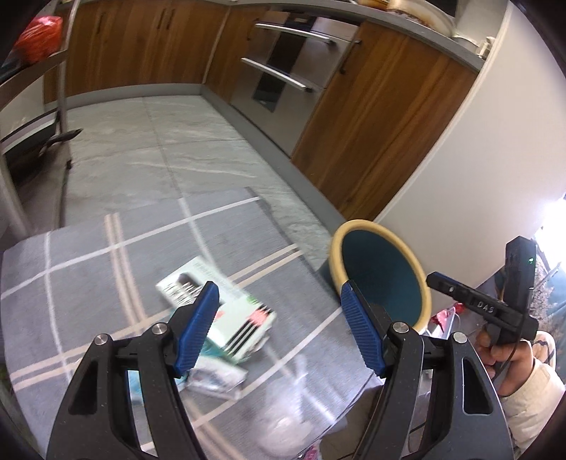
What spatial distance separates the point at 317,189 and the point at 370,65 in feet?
1.59

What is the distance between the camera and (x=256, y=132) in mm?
962

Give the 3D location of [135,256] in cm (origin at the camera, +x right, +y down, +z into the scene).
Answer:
(-19.5, 3.2, 24.5)

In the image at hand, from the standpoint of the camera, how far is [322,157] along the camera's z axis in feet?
2.37

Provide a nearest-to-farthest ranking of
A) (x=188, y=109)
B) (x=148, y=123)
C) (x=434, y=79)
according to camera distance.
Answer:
(x=434, y=79) < (x=148, y=123) < (x=188, y=109)

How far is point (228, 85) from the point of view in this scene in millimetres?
1033

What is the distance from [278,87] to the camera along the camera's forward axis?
77.6cm

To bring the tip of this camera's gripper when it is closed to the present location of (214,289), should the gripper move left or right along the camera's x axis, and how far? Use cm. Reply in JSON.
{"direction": "left", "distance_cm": 3.5}

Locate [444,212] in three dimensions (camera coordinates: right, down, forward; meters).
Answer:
(0.362, -0.044, 0.379)

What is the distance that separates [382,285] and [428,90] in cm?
54.0

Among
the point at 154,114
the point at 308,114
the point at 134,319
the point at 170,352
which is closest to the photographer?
the point at 170,352

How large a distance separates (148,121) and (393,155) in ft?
3.68

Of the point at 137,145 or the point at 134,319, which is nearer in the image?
the point at 134,319

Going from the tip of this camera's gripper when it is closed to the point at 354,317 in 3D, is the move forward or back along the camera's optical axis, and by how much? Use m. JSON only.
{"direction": "back", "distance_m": 0.036}

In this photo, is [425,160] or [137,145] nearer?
[425,160]

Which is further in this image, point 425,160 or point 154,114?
point 154,114

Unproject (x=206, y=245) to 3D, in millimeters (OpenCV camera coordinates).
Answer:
(-107, 18, 303)

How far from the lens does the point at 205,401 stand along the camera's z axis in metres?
0.17

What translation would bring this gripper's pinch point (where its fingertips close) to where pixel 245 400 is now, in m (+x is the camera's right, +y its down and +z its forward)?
(-0.038, 0.150, 0.054)

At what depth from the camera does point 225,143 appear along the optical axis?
0.96 meters

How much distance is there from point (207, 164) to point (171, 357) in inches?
33.24

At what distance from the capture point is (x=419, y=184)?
411mm

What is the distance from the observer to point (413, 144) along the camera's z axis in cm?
47.7

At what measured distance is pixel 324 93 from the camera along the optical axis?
2.074 ft

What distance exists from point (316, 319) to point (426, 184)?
37.5cm

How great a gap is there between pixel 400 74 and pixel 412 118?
0.14m

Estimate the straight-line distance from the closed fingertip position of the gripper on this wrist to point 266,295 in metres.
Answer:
0.17
